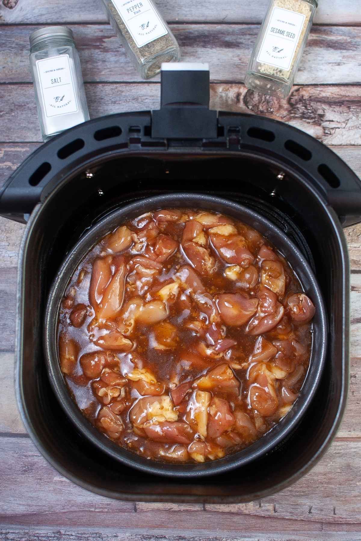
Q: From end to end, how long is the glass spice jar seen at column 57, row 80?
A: approx. 94 millimetres
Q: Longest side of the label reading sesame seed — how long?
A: approx. 52 millimetres
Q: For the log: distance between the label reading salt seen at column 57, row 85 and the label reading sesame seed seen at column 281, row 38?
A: approx. 205 millimetres
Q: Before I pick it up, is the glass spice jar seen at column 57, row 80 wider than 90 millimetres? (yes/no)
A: no
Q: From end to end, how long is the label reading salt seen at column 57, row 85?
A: approx. 52 millimetres
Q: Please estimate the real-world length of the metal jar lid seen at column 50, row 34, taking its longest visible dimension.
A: approx. 39 millimetres
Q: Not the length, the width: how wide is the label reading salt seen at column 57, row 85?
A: approx. 29 millimetres
